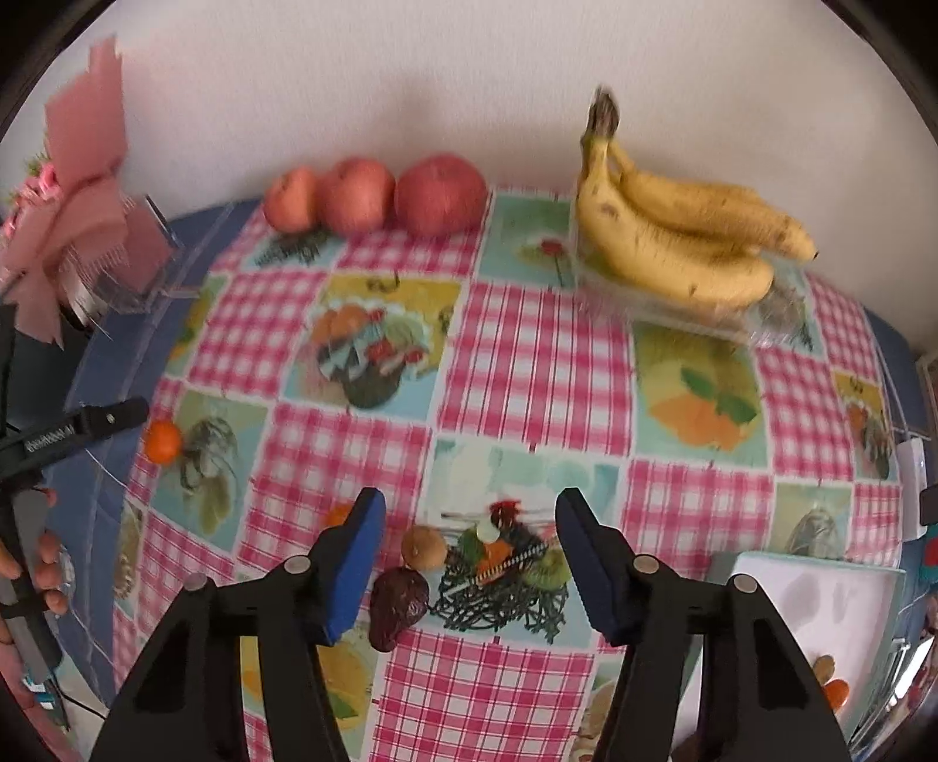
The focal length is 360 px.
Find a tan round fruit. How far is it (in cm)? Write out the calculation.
Location: (421, 546)
Opposite edges: (401, 548), (447, 548)
Size in pixels = 447 - 401 = 46 px
True size: about 2.5 cm
Depth = focal length * true size / size in pixels = 360 * 2.5 / 46 = 19.6 cm
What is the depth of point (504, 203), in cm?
30.8
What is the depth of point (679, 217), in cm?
18.8
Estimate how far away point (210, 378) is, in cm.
25.8
